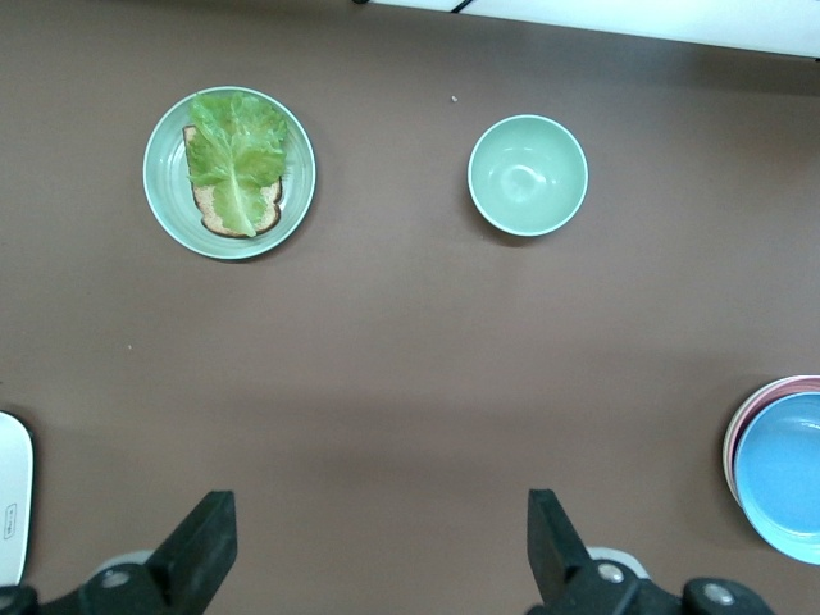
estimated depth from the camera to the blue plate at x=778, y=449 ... 59.7 cm
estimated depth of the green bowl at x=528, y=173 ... 58.4 cm
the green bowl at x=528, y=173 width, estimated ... 13.4 cm
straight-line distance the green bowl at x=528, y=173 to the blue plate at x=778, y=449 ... 45.1 cm
